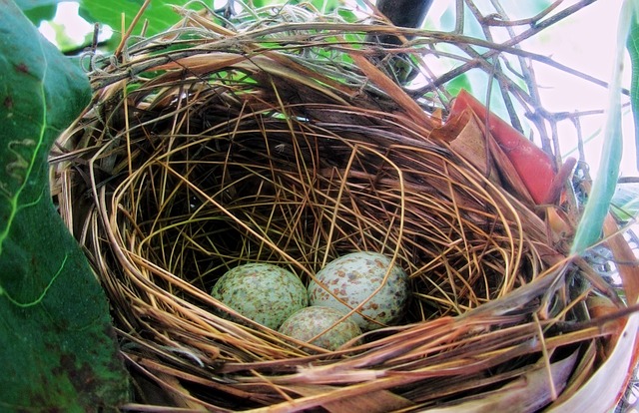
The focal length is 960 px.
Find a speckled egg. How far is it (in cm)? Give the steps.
Pixel: (360, 288)
Opposite edges: (316, 277), (407, 299)
Span in pixels = √((407 − 316)² + (299 − 277)²) = 94 px
True span ≈ 2.3 cm
Depth = focal length × true span / span in pixels = 960 × 2.3 / 94 = 23.5 cm
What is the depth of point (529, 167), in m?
0.224
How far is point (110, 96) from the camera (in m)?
0.231
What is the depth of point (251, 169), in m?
0.266
